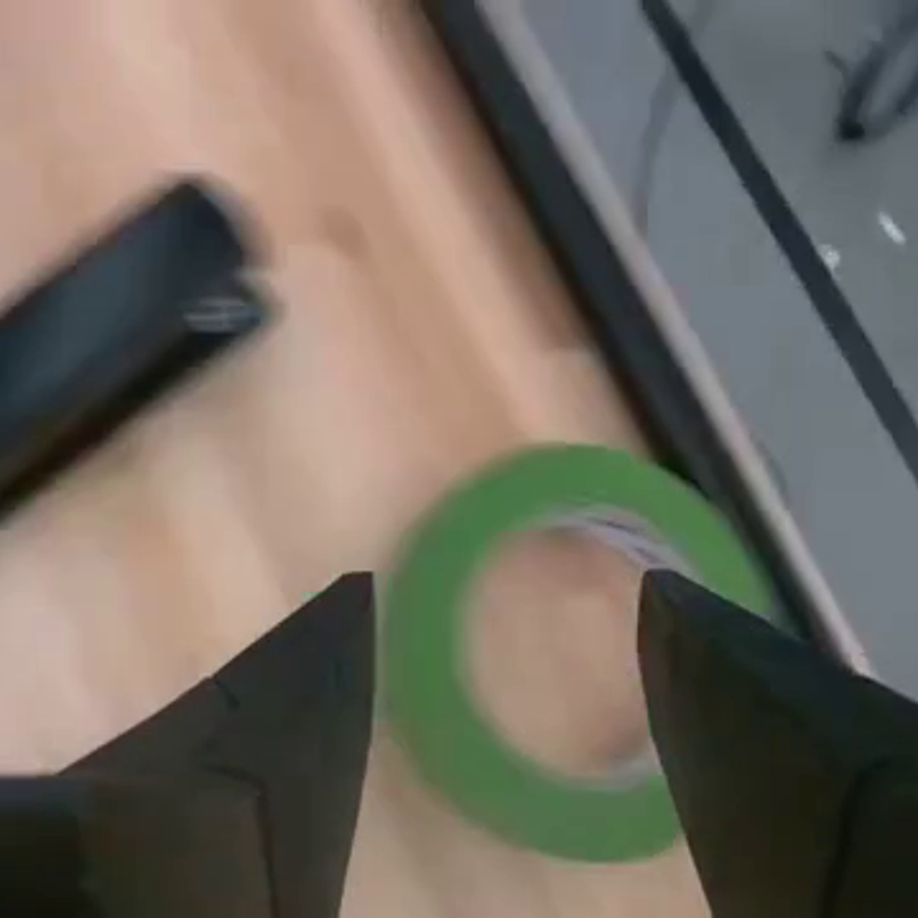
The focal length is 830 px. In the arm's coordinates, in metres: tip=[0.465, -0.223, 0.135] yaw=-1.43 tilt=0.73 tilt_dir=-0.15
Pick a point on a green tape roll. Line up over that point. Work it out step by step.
Green tape roll: pixel (559, 648)
Going straight down, the gripper lands at: (347, 682)
Gap right in the picture: about 0.067 m
Gap up in the picture: about 0.012 m
Picture right, in the arm's axes = (cos(yaw), sin(yaw)) = (cos(-1.43), sin(-1.43)) = (0.140, -0.990)
Picture up, in the arm's axes = (-sin(yaw), cos(yaw)) = (0.990, 0.140)
Move = gap right * picture right + gap up * picture up = 0.067 * (0.140, -0.990) + 0.012 * (0.990, 0.140) = (0.021, -0.065) m
New position = tip + move = (0.465, -0.223) + (0.021, -0.065) = (0.486, -0.288) m
Distance to move = sqrt(0.021^2 + (-0.065)^2) = 0.068 m
Lined up already (within 0.02 m)? 0.068 >= 0.02, so no
